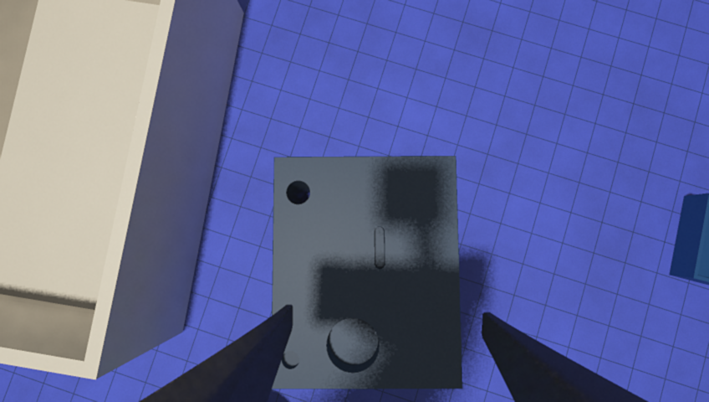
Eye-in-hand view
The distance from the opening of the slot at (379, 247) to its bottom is 9 millimetres.
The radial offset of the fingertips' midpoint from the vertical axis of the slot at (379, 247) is 25 millimetres.
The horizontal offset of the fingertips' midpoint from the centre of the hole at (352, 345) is 38 millimetres.
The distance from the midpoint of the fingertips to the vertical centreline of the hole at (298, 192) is 78 millimetres.
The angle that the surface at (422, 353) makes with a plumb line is 90°.
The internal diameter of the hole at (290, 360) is 11 millimetres.
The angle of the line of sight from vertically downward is 5°.
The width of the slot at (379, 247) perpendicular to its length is 7 millimetres.
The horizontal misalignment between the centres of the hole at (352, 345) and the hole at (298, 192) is 102 millimetres.
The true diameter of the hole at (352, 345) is 33 millimetres.
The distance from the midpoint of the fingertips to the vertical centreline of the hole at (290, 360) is 69 millimetres.
